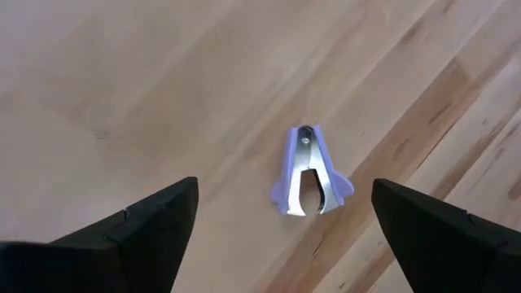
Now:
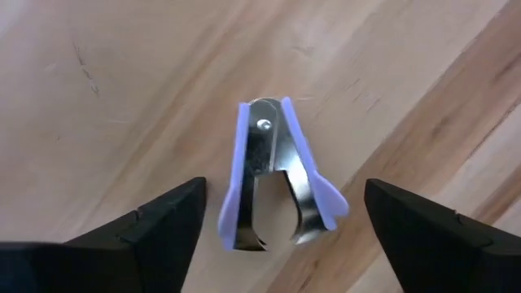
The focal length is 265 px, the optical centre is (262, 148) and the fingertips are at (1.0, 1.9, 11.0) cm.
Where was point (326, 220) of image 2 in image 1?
[339, 199]
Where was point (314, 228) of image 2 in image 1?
[331, 203]
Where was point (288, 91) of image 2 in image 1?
[315, 121]
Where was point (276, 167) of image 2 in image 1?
[309, 166]
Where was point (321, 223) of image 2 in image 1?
[335, 201]
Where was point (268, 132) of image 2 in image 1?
[306, 145]
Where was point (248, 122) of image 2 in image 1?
[297, 139]
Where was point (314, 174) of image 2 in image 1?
[332, 171]
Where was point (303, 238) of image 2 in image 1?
[324, 209]
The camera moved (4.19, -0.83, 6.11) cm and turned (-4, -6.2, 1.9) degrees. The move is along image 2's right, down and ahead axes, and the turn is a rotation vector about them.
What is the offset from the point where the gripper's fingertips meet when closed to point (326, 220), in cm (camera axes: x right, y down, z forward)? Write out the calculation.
In image 1: (339, 199)
Lens distortion: small
With the camera's turn undone = (339, 199) rotated by (4, 6.2, -1.9) degrees = (372, 178)
Shift in x = 372 - 326 = 46 px
Pixels from centre = 372 - 262 = 110 px
Depth = (focal length · move right - pixels from centre · move ahead) / shift = (265 · 4.19 - 110 · 6.11) / 46 = (1110.35 - 672.1) / 46 = 438.25 / 46 = 9.5 cm
Right of the camera = (x - centre x) · depth / focal length = (326 - 262) · 9.5 / 265 = 2.3 cm
Down from the camera = (y - centre y) · depth / focal length = (220 - 148) · 9.5 / 265 = 2.6 cm
Offset = (right, down, depth) - fingertips = (2.3, 2.6, 9.5) - (1.0, 1.9, 11.0) = (1.3, 0.7, -1.5) cm
Between the fingers? yes
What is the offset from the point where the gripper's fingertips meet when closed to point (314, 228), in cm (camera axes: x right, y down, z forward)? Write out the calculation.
In image 1: (331, 203)
Lens distortion: small
With the camera's turn undone = (331, 203) rotated by (4, 6.2, -1.9) degrees = (363, 183)
Shift in x = 363 - 314 = 49 px
Pixels from centre = 363 - 262 = 101 px
Depth = (focal length · move right - pixels from centre · move ahead) / shift = (265 · 4.19 - 101 · 6.11) / 49 = (1110.35 - 617.11) / 49 = 493.24 / 49 = 10.1 cm
Right of the camera = (x - centre x) · depth / focal length = (314 - 262) · 10.1 / 265 = 2.0 cm
Down from the camera = (y - centre y) · depth / focal length = (228 - 148) · 10.1 / 265 = 3.0 cm
Offset = (right, down, depth) - fingertips = (2.0, 3.0, 10.1) - (1.0, 1.9, 11.0) = (1.0, 1.1, -0.9) cm
Between the fingers? yes
